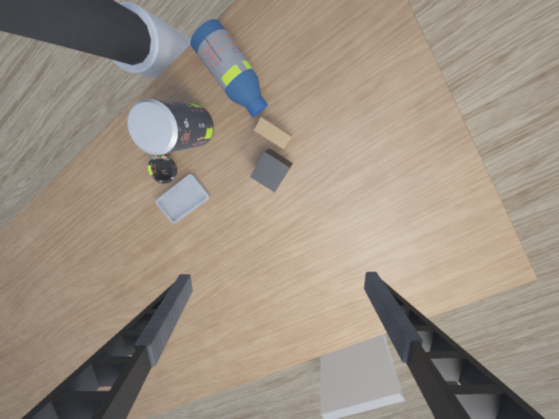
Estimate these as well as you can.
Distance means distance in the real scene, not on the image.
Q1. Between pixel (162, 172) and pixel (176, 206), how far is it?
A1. 6.7 centimeters

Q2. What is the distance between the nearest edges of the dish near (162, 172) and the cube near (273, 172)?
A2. 13.8 centimeters

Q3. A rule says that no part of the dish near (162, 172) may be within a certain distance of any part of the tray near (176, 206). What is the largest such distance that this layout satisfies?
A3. 0.9 centimeters

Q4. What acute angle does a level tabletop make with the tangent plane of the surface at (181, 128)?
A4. 89 degrees

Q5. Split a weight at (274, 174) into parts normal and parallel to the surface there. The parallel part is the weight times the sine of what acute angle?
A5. 0 degrees

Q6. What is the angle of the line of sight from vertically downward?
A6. 22 degrees

